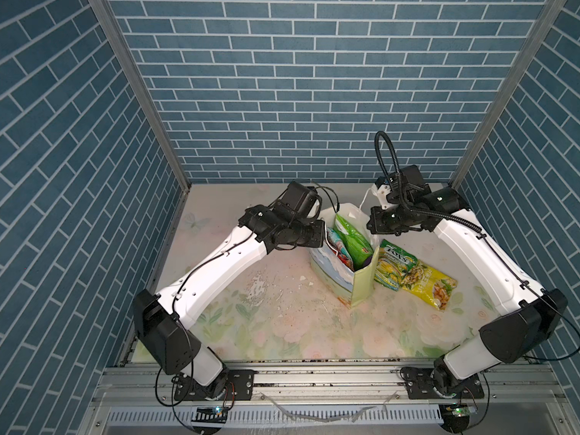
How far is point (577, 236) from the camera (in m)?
0.695
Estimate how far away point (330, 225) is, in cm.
89.7
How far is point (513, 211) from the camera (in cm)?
91.6
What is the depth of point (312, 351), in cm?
81.4
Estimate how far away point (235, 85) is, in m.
0.926
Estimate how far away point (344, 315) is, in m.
0.881
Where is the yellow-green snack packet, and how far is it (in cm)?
(421, 280), 91.2 cm
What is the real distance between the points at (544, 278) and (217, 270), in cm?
88.4
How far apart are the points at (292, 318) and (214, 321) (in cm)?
23.7
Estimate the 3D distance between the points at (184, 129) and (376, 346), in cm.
98.8
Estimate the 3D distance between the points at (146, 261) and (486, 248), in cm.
100.9
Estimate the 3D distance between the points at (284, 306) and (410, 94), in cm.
82.0
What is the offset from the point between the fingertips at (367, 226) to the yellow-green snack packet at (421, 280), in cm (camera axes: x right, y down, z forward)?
20.1, 18.2, 12.4
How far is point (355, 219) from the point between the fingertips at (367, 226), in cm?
6.3
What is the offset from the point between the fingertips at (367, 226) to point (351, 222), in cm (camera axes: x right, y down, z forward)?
-3.3, -0.7, 7.8
